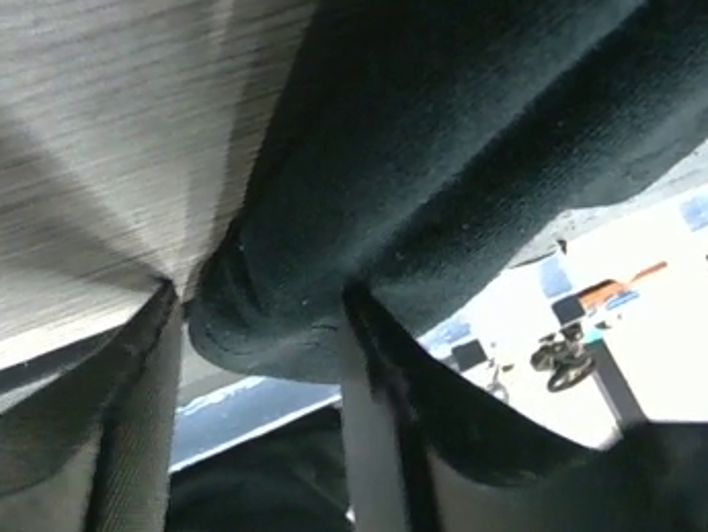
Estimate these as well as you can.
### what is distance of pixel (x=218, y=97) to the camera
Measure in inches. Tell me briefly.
Pixel (x=218, y=97) lies at roughly 3.3in from the camera.

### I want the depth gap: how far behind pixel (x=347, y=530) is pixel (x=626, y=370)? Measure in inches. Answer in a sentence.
From the camera, pixel (x=626, y=370) is more distant than pixel (x=347, y=530) by 105.8in.

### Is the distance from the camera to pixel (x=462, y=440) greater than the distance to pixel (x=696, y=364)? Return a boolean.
False

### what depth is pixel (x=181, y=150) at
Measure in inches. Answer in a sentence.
Seen from the camera, pixel (x=181, y=150) lies at a depth of 3.6in.

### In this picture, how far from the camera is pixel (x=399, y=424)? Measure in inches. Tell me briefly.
The estimated depth of pixel (x=399, y=424) from the camera is 3.4in.

